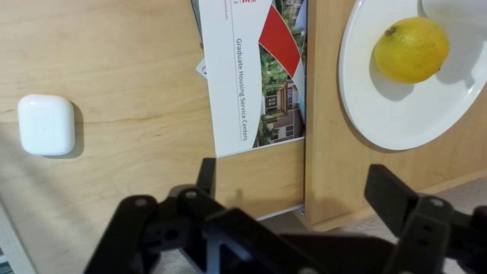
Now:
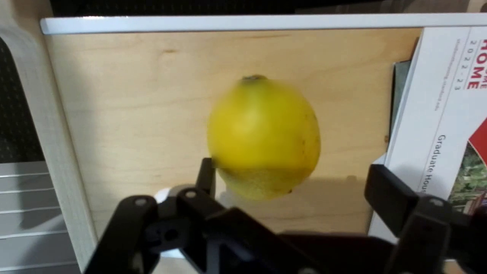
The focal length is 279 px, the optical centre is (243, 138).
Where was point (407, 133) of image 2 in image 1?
[212, 38]
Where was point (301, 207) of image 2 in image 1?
[154, 107]
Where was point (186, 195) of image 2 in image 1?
on the gripper
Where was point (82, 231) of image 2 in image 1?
out of view
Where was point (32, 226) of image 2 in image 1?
out of view
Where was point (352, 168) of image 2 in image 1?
[185, 72]
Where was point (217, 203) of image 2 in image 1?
on the gripper
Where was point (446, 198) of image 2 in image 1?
[260, 89]
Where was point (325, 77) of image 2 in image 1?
out of view
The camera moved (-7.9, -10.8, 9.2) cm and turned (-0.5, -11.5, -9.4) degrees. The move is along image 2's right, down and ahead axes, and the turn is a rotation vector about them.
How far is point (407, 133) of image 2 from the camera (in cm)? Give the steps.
In image 1: (212, 38)
Lens distortion: small
Without the rotation = (212, 38) rotated by (0.5, 11.5, 9.4) degrees = (285, 36)
Disparity in x = 285 − 407 = -122 px
Pixels from centre = 285 − 243 = 42 px
Depth = (focal length × move right − pixels from centre × move ahead) / disparity = (279 × (-7.9) − 42 × 9.2) / (-122) = (-2204.1 − 386.4) / (-122) = -2590.5 / (-122) = 21.2 cm
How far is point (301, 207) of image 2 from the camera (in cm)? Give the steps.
In image 1: (154, 107)
Lens distortion: small
Without the rotation = (154, 107) rotated by (0.5, 11.5, 9.4) degrees = (219, 97)
Disparity in y = 97 − 207 = -110 px
Pixels from centre = 97 − 138 = -41 px
Depth = (focal length × move down − pixels from centre × move ahead) / disparity = (279 × (-10.8) − (-41) × 9.2) / (-110) = (-3013.2 − (-377.2)) / (-110) = -2636 / (-110) = 24.0 cm
